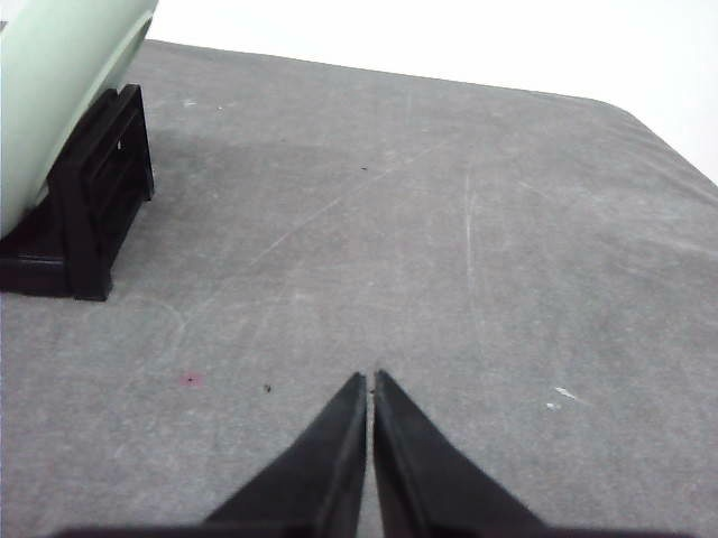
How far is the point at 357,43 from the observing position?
658mm

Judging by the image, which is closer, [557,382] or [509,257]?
[557,382]

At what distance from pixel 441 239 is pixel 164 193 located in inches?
8.05

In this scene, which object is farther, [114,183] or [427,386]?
[114,183]

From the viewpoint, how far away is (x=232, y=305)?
0.946 feet

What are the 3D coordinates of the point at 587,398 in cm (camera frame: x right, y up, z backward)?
(11.6, -7.0, -27.2)

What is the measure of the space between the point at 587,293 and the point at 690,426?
0.347ft

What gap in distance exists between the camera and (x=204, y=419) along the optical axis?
228mm

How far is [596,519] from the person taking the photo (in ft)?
0.71

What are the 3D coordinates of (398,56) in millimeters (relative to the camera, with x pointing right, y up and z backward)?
(40, 278, -671)

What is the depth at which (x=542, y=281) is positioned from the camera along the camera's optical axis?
35.1cm

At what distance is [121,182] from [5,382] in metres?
0.13

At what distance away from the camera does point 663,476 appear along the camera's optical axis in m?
0.24

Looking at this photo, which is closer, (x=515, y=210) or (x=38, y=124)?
(x=38, y=124)

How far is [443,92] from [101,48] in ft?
1.66

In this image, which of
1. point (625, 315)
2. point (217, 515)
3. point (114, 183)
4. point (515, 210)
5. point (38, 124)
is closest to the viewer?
point (217, 515)

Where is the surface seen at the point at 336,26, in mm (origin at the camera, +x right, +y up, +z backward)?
(-42, 306, -645)

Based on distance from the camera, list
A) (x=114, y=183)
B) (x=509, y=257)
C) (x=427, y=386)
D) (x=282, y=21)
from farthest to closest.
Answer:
(x=282, y=21)
(x=509, y=257)
(x=114, y=183)
(x=427, y=386)

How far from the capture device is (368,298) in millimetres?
310

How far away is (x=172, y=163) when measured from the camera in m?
0.41

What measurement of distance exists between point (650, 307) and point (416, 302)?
164mm

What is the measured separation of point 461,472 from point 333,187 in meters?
0.35

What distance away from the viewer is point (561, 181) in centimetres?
48.6
